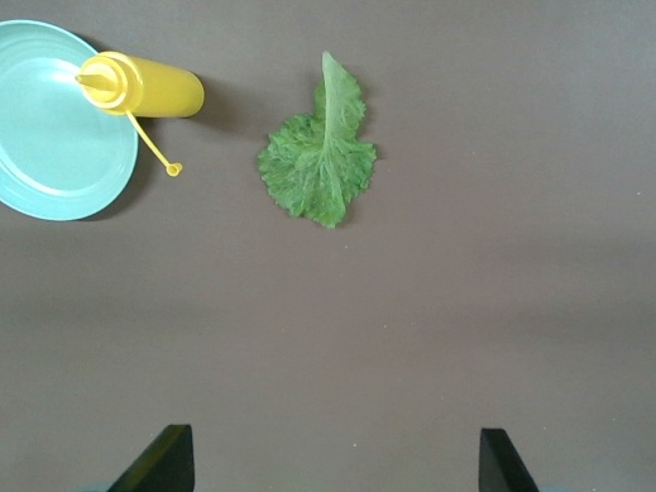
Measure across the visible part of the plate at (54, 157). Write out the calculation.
True size ≈ 19.6 cm
Edges: (51, 25), (51, 219)
Size in the image = 219 - 25 = 194 px
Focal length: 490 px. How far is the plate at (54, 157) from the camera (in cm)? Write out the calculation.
Depth = focal length · true size / size in the image = 490 · 19.6 / 194 = 49.5 cm
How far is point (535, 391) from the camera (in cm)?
59.7
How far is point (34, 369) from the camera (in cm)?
61.3
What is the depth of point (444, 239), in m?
0.55
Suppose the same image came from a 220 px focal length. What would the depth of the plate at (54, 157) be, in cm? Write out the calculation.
Depth = focal length · true size / size in the image = 220 · 19.6 / 194 = 22.2 cm
